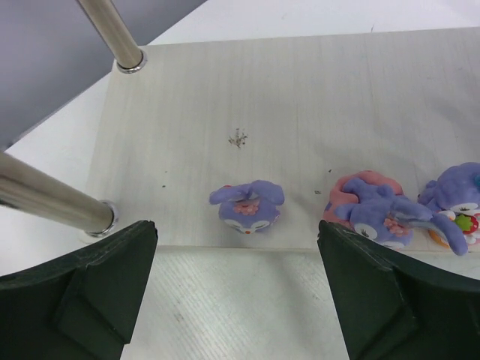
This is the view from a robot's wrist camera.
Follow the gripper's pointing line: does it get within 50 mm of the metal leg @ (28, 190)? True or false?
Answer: false
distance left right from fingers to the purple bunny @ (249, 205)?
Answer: right: 9 mm
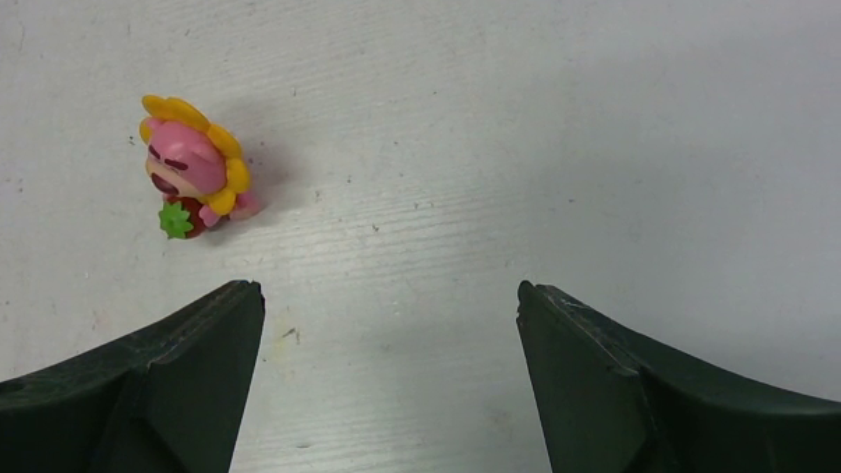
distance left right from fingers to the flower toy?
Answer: left: 75 mm
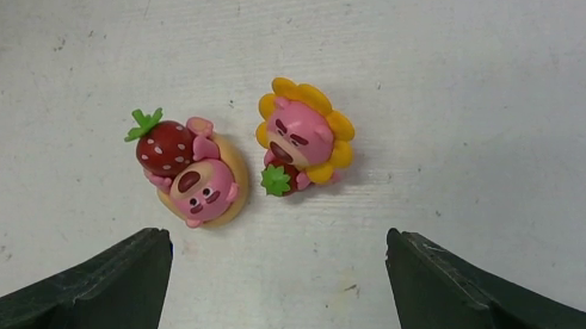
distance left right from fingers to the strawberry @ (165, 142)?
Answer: left: 56 mm
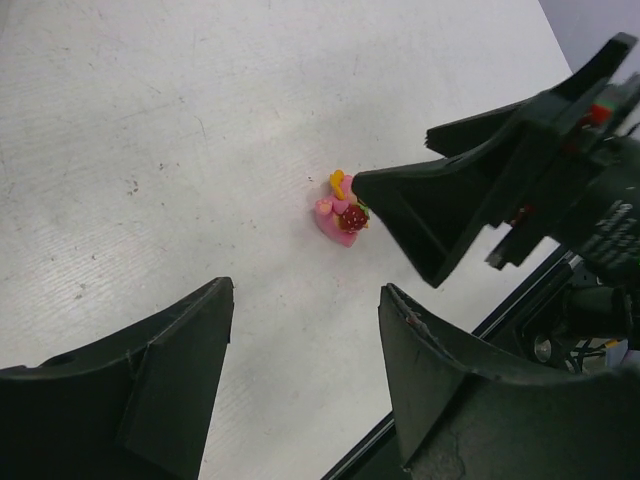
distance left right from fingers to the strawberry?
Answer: right: 32 mm
